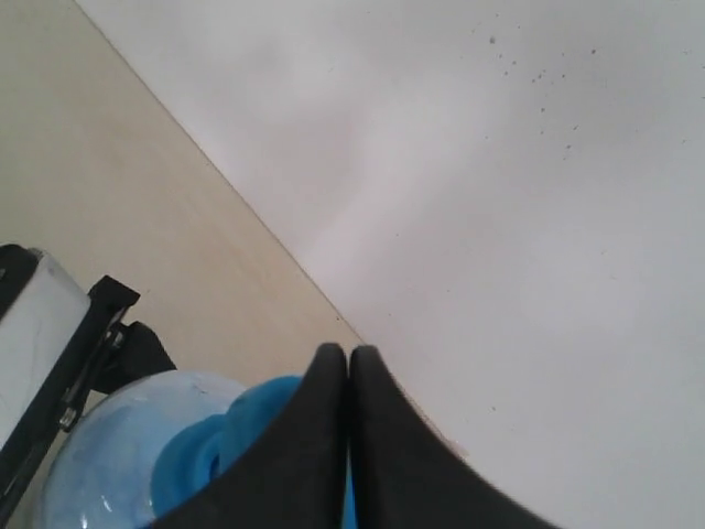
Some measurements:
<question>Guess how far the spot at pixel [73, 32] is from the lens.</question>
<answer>55.5 cm</answer>
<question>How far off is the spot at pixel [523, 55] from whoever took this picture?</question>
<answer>36.6 cm</answer>
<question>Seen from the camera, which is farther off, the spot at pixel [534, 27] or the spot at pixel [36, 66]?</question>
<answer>the spot at pixel [36, 66]</answer>
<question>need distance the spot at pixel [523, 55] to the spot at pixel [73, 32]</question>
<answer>44.8 cm</answer>
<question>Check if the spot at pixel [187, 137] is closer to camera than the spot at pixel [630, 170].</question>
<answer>no</answer>
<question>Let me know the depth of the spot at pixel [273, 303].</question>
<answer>48.0 cm</answer>
